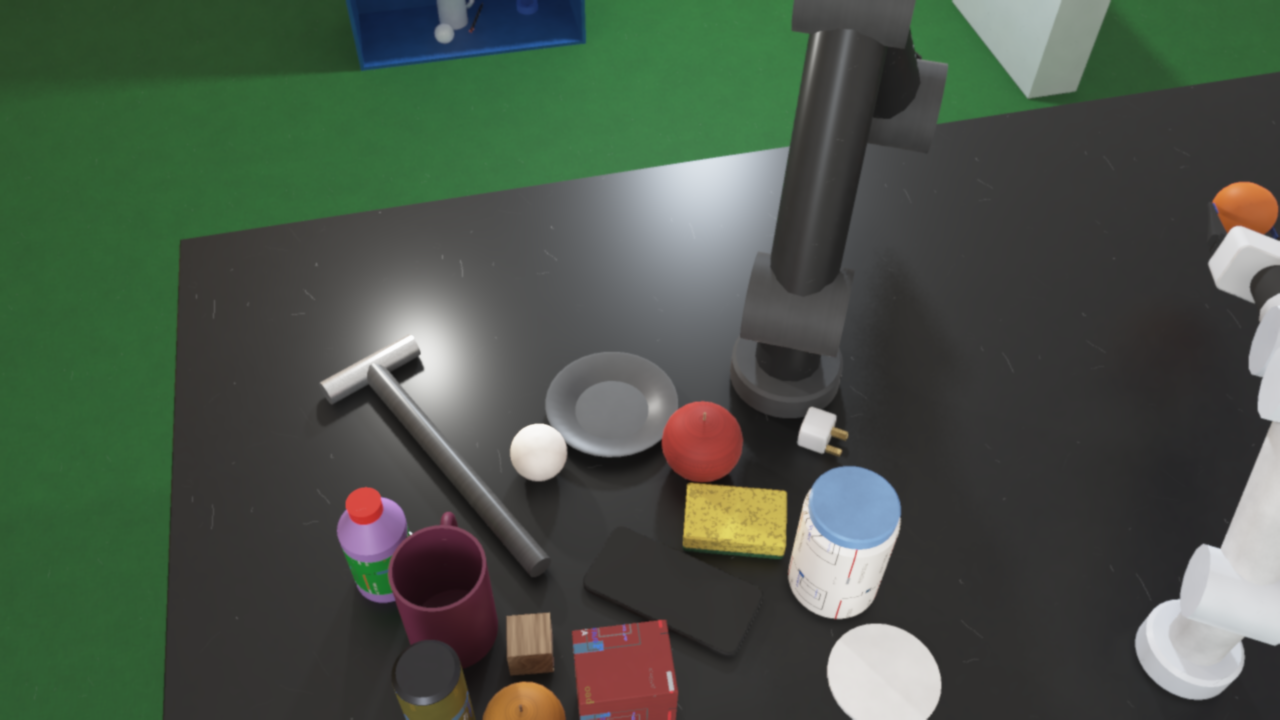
Q: Tell me the distance from the viewpoint to the cube seen at x=529, y=644.
(A) 53.4 centimeters
(B) 168.3 centimeters
(C) 94.8 centimeters
A: (C) 94.8 centimeters
Q: Tell me the distance from the viewpoint to the box seen at x=625, y=672.
(A) 38.8 centimeters
(B) 17.7 centimeters
(C) 84.8 centimeters
A: (C) 84.8 centimeters
Q: Tell me the distance from the viewpoint to the ball seen at x=538, y=452.
(A) 282.4 centimeters
(B) 173.4 centimeters
(C) 65.4 centimeters
(D) 106.4 centimeters
A: (D) 106.4 centimeters
Q: Tell me the distance from the viewpoint to the plate seen at x=611, y=404.
(A) 116.4 centimeters
(B) 190.0 centimeters
(C) 71.3 centimeters
(D) 310.1 centimeters
A: (A) 116.4 centimeters
Q: Tell me the distance from the viewpoint to pixel x=693, y=563.
(A) 154.2 centimeters
(B) 69.6 centimeters
(C) 103.6 centimeters
A: (C) 103.6 centimeters
